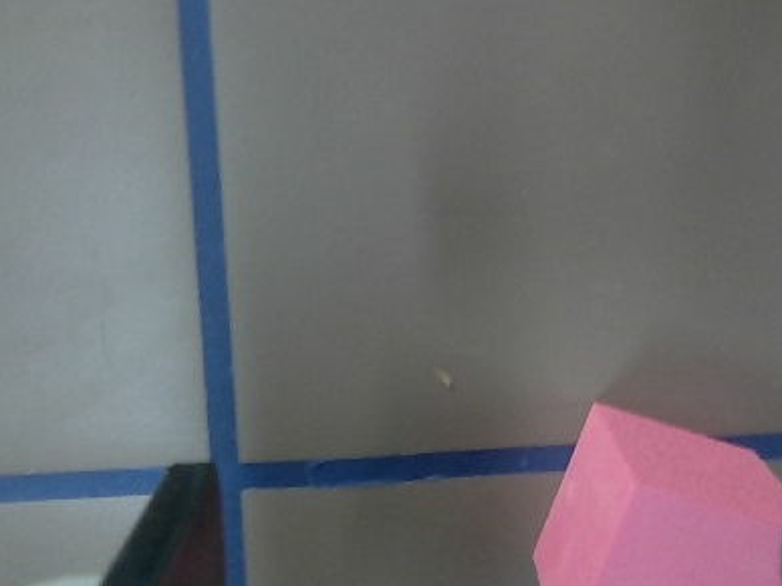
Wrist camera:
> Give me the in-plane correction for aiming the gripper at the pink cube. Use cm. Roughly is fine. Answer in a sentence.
Translate 5 centimetres to the right and 7 centimetres down.
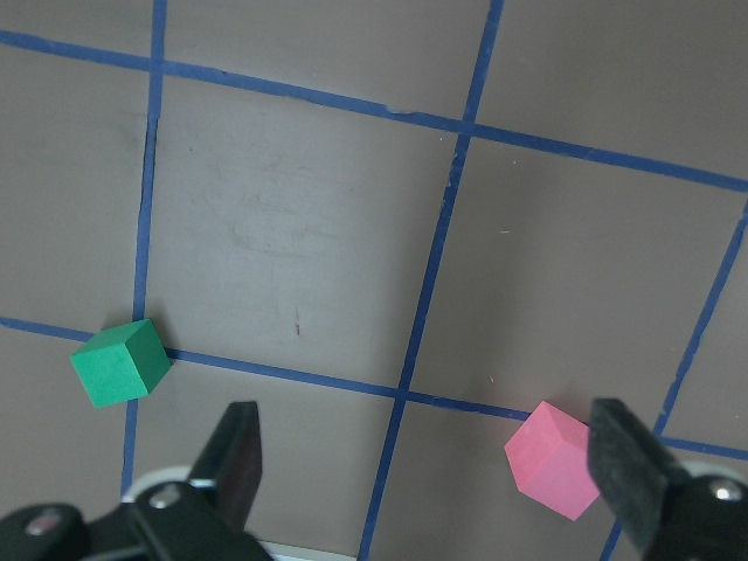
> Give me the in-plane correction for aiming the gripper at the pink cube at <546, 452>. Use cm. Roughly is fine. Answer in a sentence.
Translate 12 centimetres to the right and 16 centimetres down.
